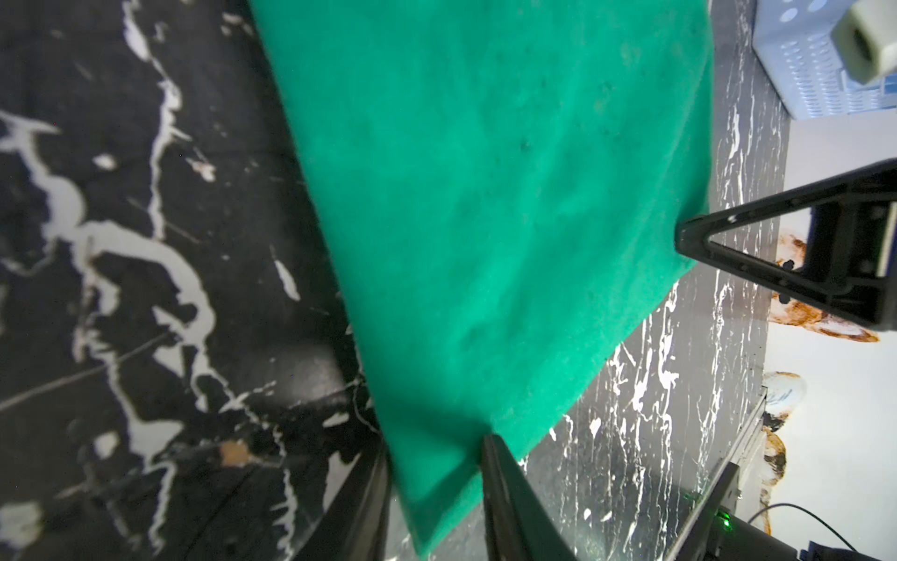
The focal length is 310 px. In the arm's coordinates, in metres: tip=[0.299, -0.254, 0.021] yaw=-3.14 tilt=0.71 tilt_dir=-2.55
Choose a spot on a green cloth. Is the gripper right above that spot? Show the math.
Green cloth: at (502, 129)
Going straight down, the gripper lands at: (437, 448)
Error right in the picture ≈ 0.012 m
Error up in the picture ≈ 0.088 m
Picture right, in the arm's axes = (cos(yaw), sin(yaw)) = (cos(-3.14), sin(-3.14)) = (-1.000, -0.002)
Picture up, in the arm's axes = (-sin(yaw), cos(yaw)) = (0.002, -1.000)
Move = error right × picture right + error up × picture up = 0.012 × (-1.000, -0.002) + 0.088 × (0.002, -1.000) = (-0.012, -0.088) m
Target = tip + move = (0.299, -0.254) + (-0.012, -0.088) = (0.287, -0.342) m
Length of the move = √((-0.012)² + (-0.088)²) = 0.089 m
Lined up (within 0.02 m)? 0.089 ≥ 0.02, so no
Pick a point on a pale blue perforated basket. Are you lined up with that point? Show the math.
Pale blue perforated basket: at (792, 38)
Going straight down, the gripper lands at: (437, 448)
Error right in the picture ≈ 0.340 m
Error up in the picture ≈ 0.213 m
Picture right, in the arm's axes = (cos(yaw), sin(yaw)) = (cos(-3.14), sin(-3.14)) = (-1.000, -0.002)
Picture up, in the arm's axes = (-sin(yaw), cos(yaw)) = (0.002, -1.000)
Move = error right × picture right + error up × picture up = 0.340 × (-1.000, -0.002) + 0.213 × (0.002, -1.000) = (-0.340, -0.214) m
Target = tip + move = (0.299, -0.254) + (-0.340, -0.214) = (-0.041, -0.468) m
Length of the move = √((-0.340)² + (-0.214)²) = 0.402 m
Lined up (within 0.02 m)? 0.402 ≥ 0.02, so no
